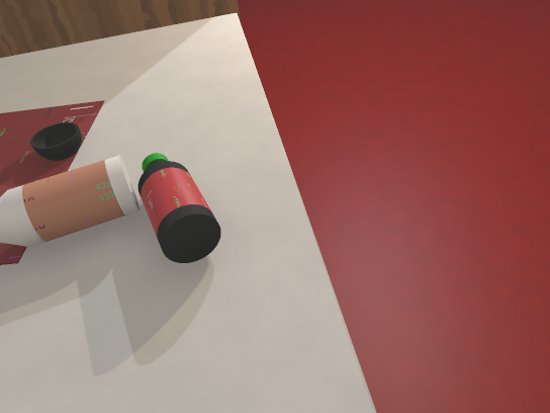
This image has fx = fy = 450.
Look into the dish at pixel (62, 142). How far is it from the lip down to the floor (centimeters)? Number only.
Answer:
2.0
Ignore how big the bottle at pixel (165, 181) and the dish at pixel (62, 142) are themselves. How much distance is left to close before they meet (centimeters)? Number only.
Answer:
14.0
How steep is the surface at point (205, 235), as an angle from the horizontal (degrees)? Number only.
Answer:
90
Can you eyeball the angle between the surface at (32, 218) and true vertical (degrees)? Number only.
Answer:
27
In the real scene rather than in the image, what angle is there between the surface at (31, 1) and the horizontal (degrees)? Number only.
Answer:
90
